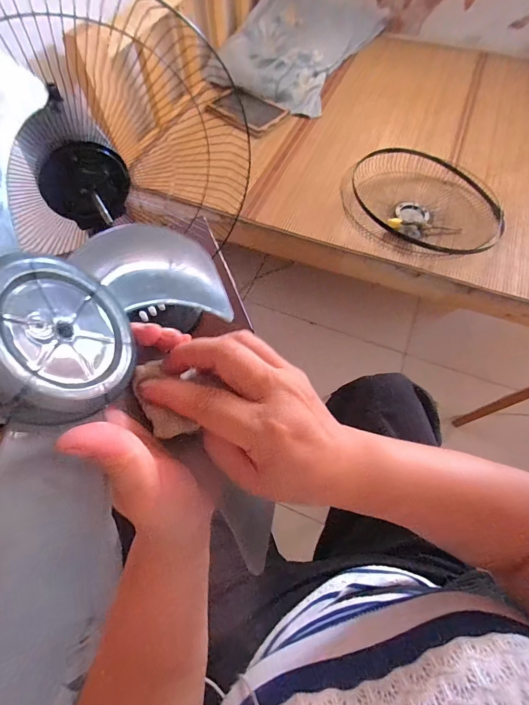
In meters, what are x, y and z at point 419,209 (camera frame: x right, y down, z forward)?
(0.411, -0.381, 0.939)

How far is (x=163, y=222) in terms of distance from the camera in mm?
564

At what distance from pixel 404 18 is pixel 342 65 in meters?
0.29

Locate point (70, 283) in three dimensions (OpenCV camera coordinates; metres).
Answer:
(-0.102, -0.037, 0.186)

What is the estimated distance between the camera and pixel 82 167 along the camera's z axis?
16.60 inches

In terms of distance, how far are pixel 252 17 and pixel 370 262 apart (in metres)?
1.07

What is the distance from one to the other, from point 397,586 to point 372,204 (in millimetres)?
855

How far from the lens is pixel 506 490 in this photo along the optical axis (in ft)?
0.89

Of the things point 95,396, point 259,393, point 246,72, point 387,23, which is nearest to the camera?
point 95,396

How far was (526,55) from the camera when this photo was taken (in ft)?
4.01

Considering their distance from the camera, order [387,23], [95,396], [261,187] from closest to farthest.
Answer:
[95,396] → [261,187] → [387,23]

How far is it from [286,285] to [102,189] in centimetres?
86.0

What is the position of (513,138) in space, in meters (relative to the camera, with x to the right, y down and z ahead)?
(0.742, -0.637, 1.052)

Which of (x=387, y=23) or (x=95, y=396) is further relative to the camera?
(x=387, y=23)

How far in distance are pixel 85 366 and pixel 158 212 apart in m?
0.45

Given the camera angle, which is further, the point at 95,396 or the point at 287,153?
the point at 287,153

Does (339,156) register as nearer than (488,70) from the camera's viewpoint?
Yes

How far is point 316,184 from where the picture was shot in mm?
990

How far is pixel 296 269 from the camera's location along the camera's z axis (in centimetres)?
123.4

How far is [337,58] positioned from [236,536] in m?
1.67

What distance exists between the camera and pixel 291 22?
135.7cm

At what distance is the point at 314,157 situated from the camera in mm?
1062

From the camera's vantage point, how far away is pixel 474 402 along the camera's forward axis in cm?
119.6
